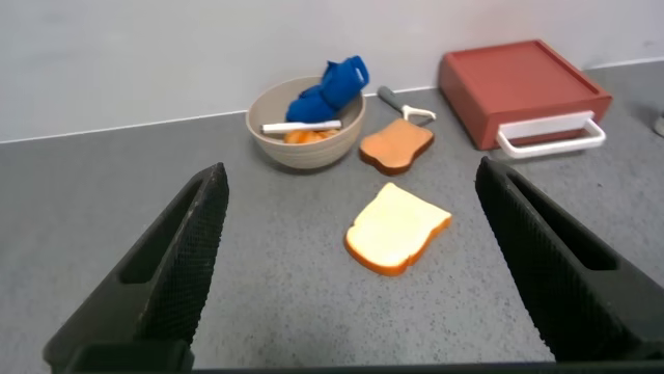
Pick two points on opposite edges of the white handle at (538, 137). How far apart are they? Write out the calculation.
Actual size ≈ 15.7 cm
Opposite edges: (498, 143), (600, 128)
Size in pixels = √((600 - 498)² + (143 - 128)²) = 103 px
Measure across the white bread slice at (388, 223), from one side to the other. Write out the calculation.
Actual size ≈ 10.4 cm
Opposite edges: (367, 205), (422, 253)
Size in pixels = √((422 - 367)² + (253 - 205)²) = 73 px
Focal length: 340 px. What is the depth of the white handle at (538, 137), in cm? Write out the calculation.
Depth = focal length · actual size / size in pixels = 340 · 15.7 / 103 = 51.8 cm
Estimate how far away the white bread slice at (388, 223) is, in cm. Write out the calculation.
Depth = focal length · actual size / size in pixels = 340 · 10.4 / 73 = 48.4 cm
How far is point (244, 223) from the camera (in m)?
0.527
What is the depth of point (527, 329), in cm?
37.7
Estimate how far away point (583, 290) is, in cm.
7.0
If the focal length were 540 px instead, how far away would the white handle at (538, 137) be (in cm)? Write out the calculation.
Depth = focal length · actual size / size in pixels = 540 · 15.7 / 103 = 82.3 cm
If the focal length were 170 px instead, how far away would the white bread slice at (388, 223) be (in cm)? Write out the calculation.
Depth = focal length · actual size / size in pixels = 170 · 10.4 / 73 = 24.2 cm
